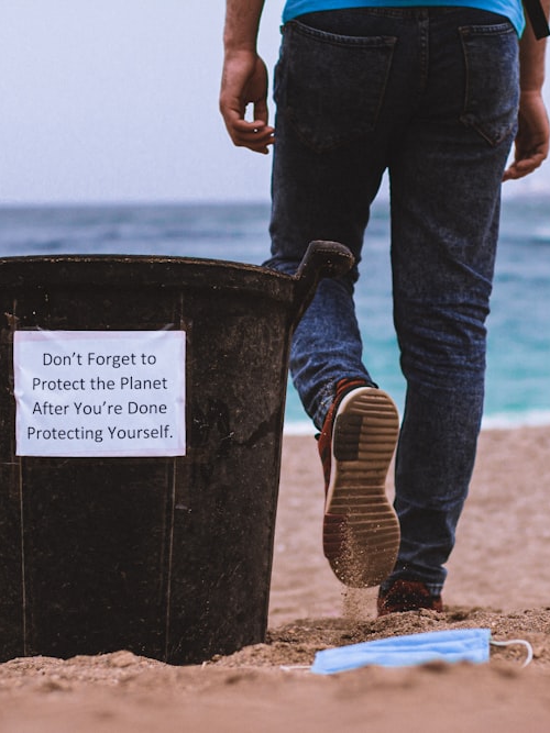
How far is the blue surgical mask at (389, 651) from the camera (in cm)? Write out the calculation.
Edges: (314, 658), (490, 644)
Actual size ≈ 20.1 cm
Apparent size = √((490 − 314)² + (658 − 644)²) = 177 px
Focal length ≈ 2760 px
Distance from the camera = focal length × actual size / apparent size = 2760 × 20.1 / 177 = 313.4 cm
